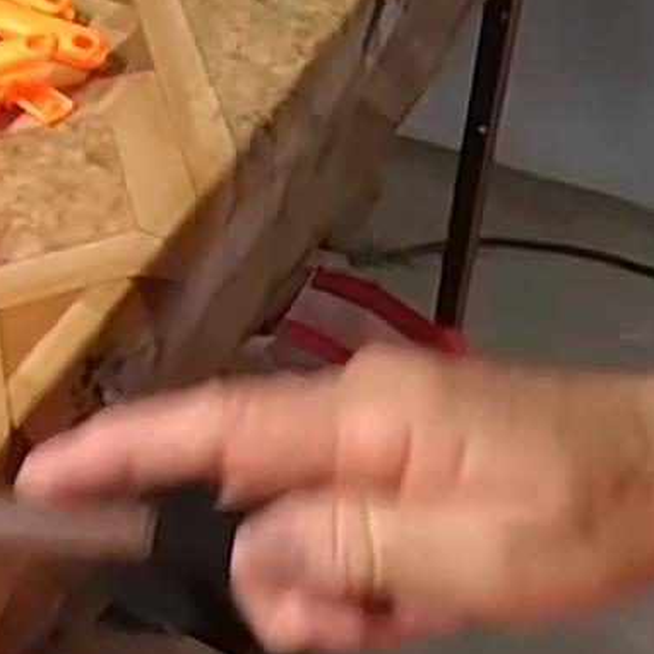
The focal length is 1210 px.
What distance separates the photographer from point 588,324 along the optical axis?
157.6 centimetres

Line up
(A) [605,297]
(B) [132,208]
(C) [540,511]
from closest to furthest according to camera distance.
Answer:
1. (C) [540,511]
2. (B) [132,208]
3. (A) [605,297]

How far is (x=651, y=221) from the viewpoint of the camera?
1688mm

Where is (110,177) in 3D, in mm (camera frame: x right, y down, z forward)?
(-77, -53, 424)

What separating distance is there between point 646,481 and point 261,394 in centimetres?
8.7

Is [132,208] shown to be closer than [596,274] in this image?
Yes

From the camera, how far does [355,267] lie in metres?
1.58

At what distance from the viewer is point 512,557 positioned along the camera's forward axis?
0.27 metres

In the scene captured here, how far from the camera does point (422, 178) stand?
5.592 feet

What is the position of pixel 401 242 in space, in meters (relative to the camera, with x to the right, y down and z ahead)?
(0.101, -0.117, 1.662)

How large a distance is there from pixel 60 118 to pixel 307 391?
8.67 inches

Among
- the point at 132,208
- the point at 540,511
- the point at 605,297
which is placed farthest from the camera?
the point at 605,297

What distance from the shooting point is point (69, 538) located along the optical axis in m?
0.26

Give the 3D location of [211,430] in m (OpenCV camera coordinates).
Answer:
(-0.025, 0.023, 0.265)

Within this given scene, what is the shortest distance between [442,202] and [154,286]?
52.68 inches

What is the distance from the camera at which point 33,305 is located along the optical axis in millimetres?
378

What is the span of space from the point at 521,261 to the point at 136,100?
1180mm

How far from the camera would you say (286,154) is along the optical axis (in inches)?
18.22

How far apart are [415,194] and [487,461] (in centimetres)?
143.8

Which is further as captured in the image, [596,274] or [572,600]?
[596,274]

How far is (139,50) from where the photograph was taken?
480 mm

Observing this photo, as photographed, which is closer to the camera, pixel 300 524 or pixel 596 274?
pixel 300 524

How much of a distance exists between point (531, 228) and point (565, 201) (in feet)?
0.38
